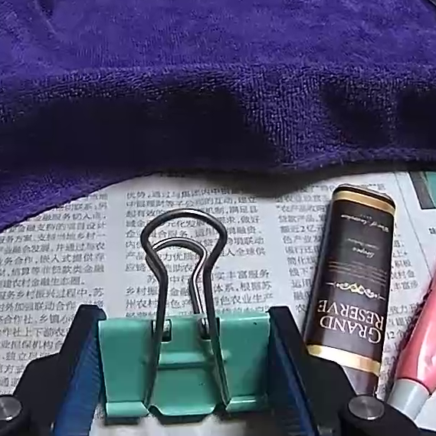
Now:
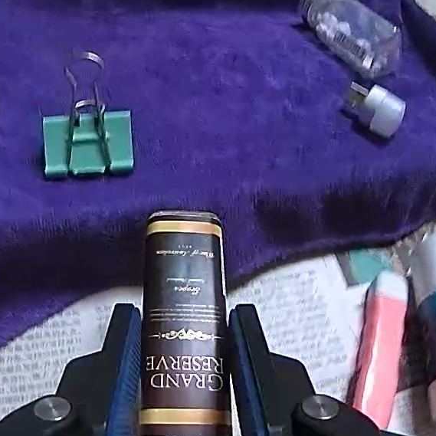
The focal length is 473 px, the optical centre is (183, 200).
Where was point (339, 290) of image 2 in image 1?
[412, 209]
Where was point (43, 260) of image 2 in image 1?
[71, 124]
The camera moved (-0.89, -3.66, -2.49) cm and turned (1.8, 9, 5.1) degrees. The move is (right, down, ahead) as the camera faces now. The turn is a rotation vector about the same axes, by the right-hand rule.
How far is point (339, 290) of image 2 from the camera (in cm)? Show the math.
Match in image 1: (412, 209)
Lens distortion: too large to triangulate
Depth by eye ≈ 19.3 cm
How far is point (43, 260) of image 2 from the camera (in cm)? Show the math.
Match in image 1: (71, 124)
Lens distortion: too large to triangulate
Depth by eye ≈ 16.2 cm
